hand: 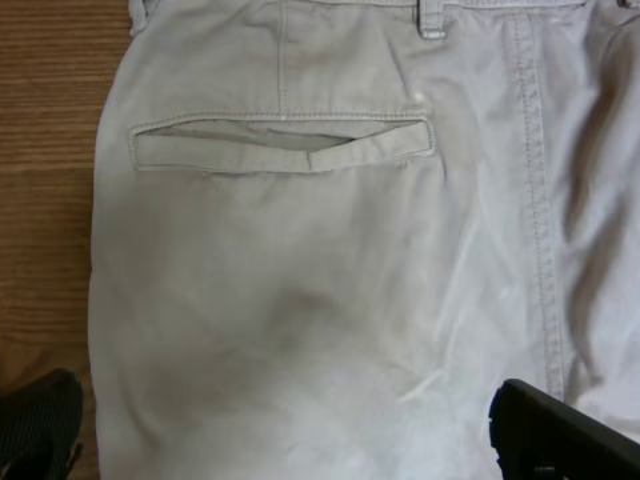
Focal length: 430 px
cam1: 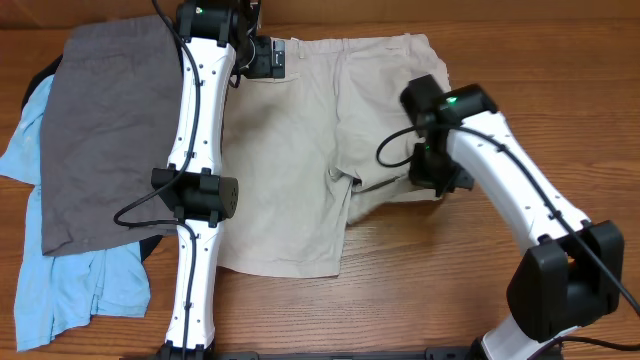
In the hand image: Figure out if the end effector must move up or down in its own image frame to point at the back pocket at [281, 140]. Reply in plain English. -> To line up on the back pocket at [281, 140], the camera view shows the gripper should go up.
